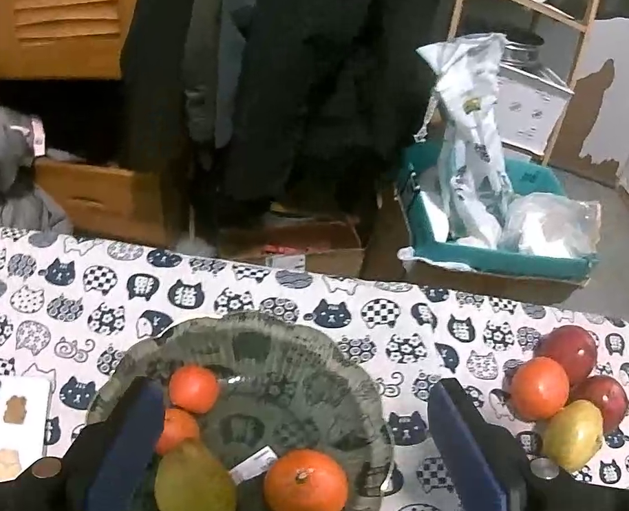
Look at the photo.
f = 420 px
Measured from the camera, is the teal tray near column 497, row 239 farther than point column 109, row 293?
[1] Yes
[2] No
1
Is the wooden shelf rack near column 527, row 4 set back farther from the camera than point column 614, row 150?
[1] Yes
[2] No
2
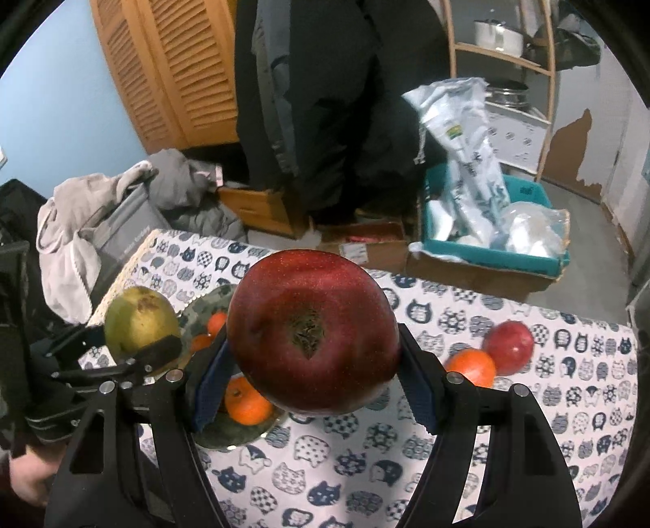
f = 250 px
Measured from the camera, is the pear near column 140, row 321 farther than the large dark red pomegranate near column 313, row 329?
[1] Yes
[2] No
1
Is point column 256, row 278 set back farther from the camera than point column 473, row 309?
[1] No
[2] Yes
1
